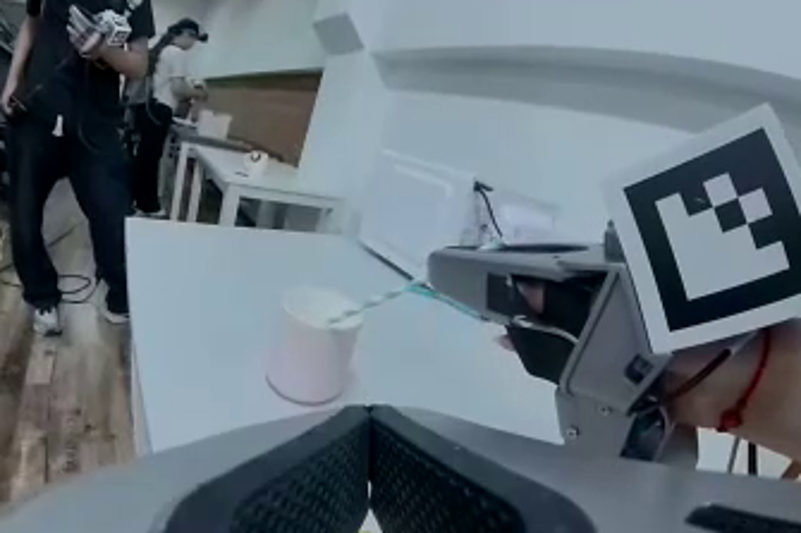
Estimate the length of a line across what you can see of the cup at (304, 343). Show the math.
Physical size ≈ 7.4 cm
Edges: (275, 337), (352, 354)
Apparent size = √((352 − 275)² + (354 − 337)²) = 79 px
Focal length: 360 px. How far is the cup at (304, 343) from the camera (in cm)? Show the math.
Depth = focal length × physical size / apparent size = 360 × 7.4 / 79 = 33.7 cm
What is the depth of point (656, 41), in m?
0.763
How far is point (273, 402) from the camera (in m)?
0.319
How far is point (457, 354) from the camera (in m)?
0.509
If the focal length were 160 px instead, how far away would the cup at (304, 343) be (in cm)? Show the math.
Depth = focal length × physical size / apparent size = 160 × 7.4 / 79 = 15.0 cm
